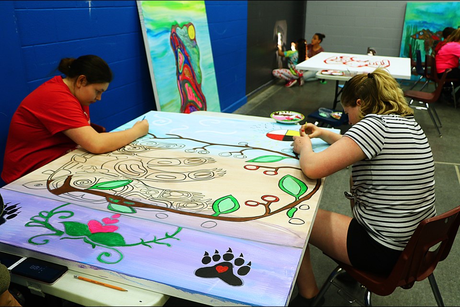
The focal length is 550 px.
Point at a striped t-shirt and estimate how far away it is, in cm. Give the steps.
Pixel: (392, 177)
Endpoints: (389, 115), (396, 249)
Size in pixels = √((396 - 389)² + (249 - 115)²) = 134 px
Physical size ≈ 60.9 cm
Distance = focal length · physical size / size in pixels = 550 · 60.9 / 134 = 250.0 cm
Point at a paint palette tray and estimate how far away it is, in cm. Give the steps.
Pixel: (287, 116)
Endpoints: (270, 115), (304, 117)
Size in pixels = √((304 - 270)² + (117 - 115)²) = 34 px
Physical size ≈ 22.1 cm
Distance = focal length · physical size / size in pixels = 550 · 22.1 / 34 = 357.5 cm
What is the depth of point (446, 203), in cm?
387.7
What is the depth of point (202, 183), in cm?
249.8
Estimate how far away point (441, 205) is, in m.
3.840
